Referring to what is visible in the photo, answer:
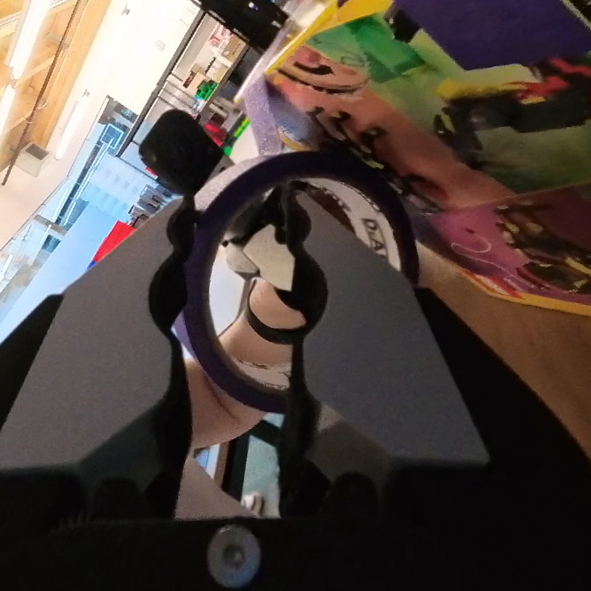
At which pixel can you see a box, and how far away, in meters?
[525,133], 0.111 meters

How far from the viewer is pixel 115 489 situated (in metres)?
0.061

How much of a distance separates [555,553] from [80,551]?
0.179 ft

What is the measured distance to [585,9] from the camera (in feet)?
0.247

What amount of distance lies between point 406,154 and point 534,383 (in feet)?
0.366

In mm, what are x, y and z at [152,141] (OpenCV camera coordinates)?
(-93, -100, 276)

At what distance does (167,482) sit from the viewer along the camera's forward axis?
0.803ft

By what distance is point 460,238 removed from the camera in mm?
188

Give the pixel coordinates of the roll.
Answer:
[199,311]

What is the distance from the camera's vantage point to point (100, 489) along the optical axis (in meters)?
0.061

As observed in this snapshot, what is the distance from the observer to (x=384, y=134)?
143 mm

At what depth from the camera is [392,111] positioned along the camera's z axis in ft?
0.422

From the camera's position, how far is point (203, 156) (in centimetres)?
30.3

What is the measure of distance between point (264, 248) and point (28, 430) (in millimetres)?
198

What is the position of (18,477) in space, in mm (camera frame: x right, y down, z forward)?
(-38, 24, 62)
